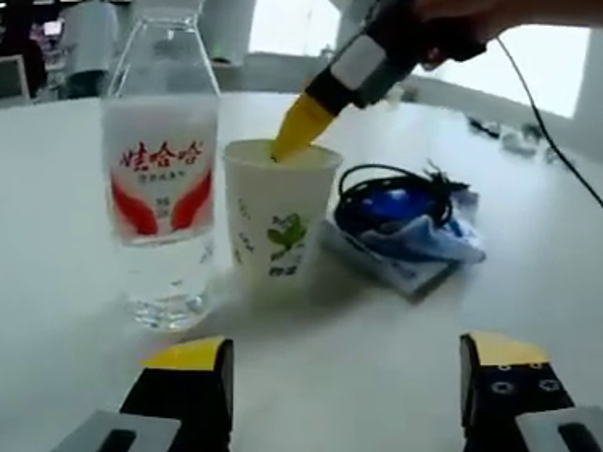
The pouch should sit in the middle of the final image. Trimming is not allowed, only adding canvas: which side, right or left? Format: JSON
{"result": "right"}
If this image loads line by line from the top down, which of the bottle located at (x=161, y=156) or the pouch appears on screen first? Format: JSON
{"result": "the bottle"}
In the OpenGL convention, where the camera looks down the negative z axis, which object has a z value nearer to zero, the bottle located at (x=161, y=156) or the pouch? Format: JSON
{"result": "the bottle"}
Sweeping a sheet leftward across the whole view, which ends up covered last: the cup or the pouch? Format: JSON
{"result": "the cup"}
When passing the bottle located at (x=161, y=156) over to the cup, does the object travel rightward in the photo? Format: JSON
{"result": "yes"}
